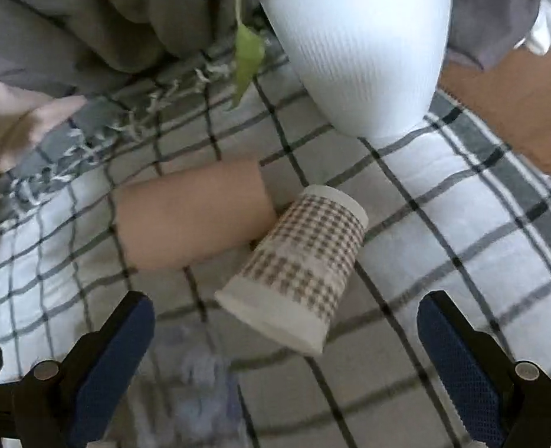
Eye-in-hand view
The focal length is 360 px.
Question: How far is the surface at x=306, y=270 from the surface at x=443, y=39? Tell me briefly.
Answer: Best guess: 7.4 in.

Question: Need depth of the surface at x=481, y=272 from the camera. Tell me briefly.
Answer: Roughly 8.5 in from the viewpoint.

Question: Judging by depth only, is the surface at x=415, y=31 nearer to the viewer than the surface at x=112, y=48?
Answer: Yes.

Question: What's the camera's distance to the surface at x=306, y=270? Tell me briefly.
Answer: Maybe 7.8 in.

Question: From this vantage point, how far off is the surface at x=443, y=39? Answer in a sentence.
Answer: It's about 8.5 in away.

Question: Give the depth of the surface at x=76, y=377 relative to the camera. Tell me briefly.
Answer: Looks like 2.8 in.

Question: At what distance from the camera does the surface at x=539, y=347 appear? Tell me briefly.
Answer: 7.1 in, roughly.

